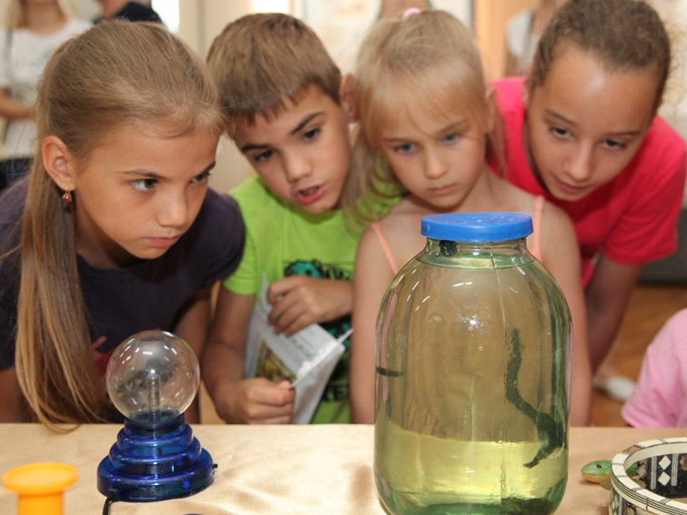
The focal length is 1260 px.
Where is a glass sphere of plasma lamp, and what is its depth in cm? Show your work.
Pixel: (153, 377)
Endpoints: (116, 407), (190, 348)
Size in pixels = √((190 − 116)² + (407 − 348)²) = 95 px
Actual size ≈ 8.2 cm
Distance from the camera = focal length × actual size / size in pixels = 1260 × 8.2 / 95 = 108.8 cm
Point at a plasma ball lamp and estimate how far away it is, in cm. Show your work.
Pixel: (155, 421)
Endpoints: (153, 331), (155, 501)
Size in pixels = √((155 − 153)² + (501 − 331)²) = 170 px
Actual size ≈ 14.7 cm
Distance from the camera = focal length × actual size / size in pixels = 1260 × 14.7 / 170 = 109.0 cm
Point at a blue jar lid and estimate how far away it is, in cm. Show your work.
Pixel: (477, 227)
Endpoints: (420, 227), (533, 227)
Size in pixels = 533 − 420 = 113 px
Actual size ≈ 8.7 cm
Distance from the camera = focal length × actual size / size in pixels = 1260 × 8.7 / 113 = 97.0 cm
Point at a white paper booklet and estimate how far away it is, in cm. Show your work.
Pixel: (291, 357)
Endpoints: (252, 310), (321, 394)
Size in pixels = √((321 − 252)² + (394 − 310)²) = 109 px
Actual size ≈ 12.9 cm
Distance from the camera = focal length × actual size / size in pixels = 1260 × 12.9 / 109 = 149.1 cm
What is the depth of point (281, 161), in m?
1.53
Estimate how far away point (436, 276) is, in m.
1.00
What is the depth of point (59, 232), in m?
1.39
